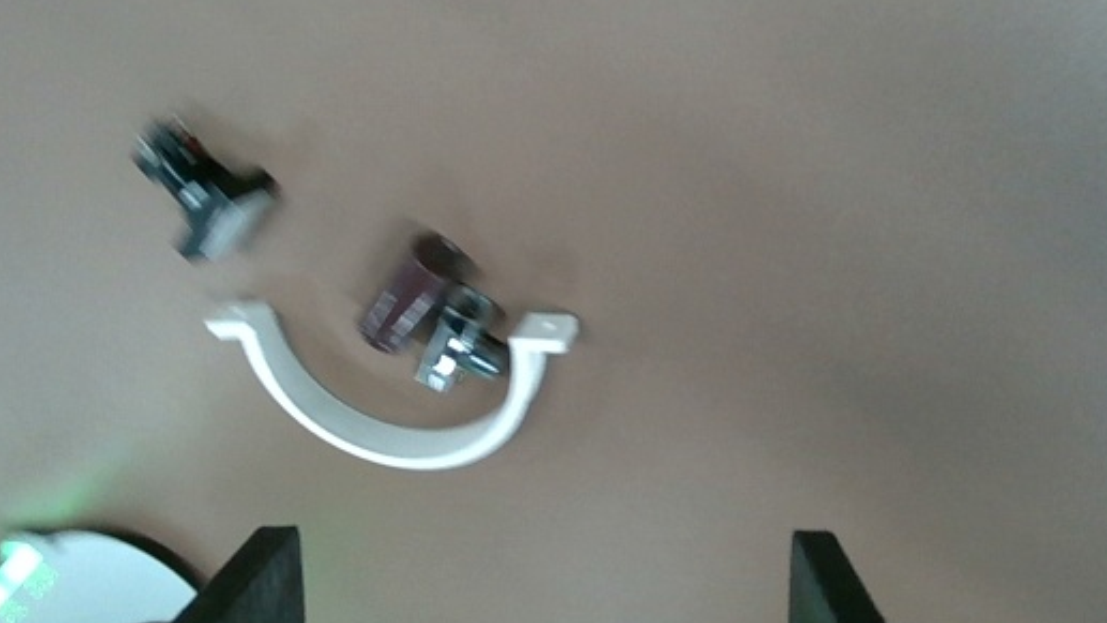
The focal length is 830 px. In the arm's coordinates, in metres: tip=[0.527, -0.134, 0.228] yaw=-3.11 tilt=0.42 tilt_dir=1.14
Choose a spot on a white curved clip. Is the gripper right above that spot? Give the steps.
White curved clip: pixel (544, 337)
Where the gripper would land: (674, 170)
Offset right in the image ≈ -0.060 m
Offset up in the image ≈ -0.083 m
Image right, in the arm's axes = (cos(yaw), sin(yaw)) = (cos(-3.11), sin(-3.11)) = (-1.000, -0.032)
Image up, in the arm's axes = (-sin(yaw), cos(yaw)) = (0.032, -1.000)
Move = offset right × image right + offset up × image up = -0.060 × (-1.000, -0.032) + (-0.083) × (0.032, -1.000) = (0.057, 0.085) m
New position = tip + move = (0.527, -0.134) + (0.057, 0.085) = (0.584, -0.049) m
Length of the move = √(0.057² + 0.085²) = 0.102 m
Lined up (within 0.02 m)? 0.102 ≥ 0.02, so no
